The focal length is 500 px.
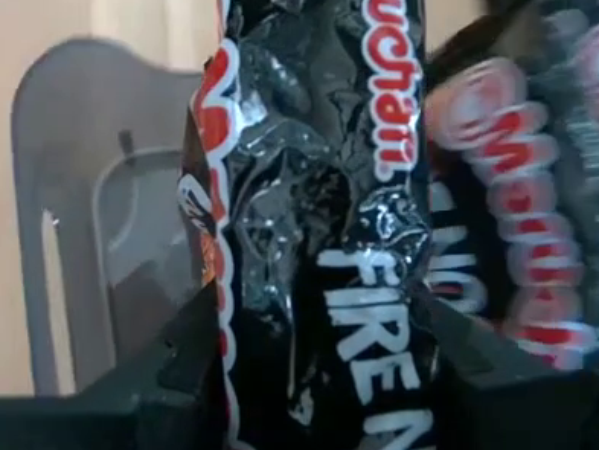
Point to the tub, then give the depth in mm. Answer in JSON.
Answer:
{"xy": [78, 249], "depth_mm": 190}

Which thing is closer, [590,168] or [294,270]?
[294,270]

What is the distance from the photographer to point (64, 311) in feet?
0.605

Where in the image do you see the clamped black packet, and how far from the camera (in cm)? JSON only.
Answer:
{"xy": [322, 232], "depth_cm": 6.7}

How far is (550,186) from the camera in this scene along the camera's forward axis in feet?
0.409

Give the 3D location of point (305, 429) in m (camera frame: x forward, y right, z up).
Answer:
(0.065, 0.001, -0.026)

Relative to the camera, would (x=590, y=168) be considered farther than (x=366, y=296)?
Yes

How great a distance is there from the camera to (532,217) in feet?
0.411

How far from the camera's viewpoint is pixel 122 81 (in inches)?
8.14

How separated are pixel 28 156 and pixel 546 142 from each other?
0.181 meters

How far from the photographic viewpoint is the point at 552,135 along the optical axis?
0.125 m

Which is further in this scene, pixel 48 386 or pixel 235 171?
pixel 48 386

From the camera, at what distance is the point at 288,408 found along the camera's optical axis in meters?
0.065

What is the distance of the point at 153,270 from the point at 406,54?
15.1 centimetres

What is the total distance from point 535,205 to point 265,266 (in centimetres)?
8.4

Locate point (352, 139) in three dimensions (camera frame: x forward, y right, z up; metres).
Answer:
(0.069, 0.007, 0.012)

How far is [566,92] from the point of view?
0.409 ft

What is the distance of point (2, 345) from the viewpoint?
17.6 cm
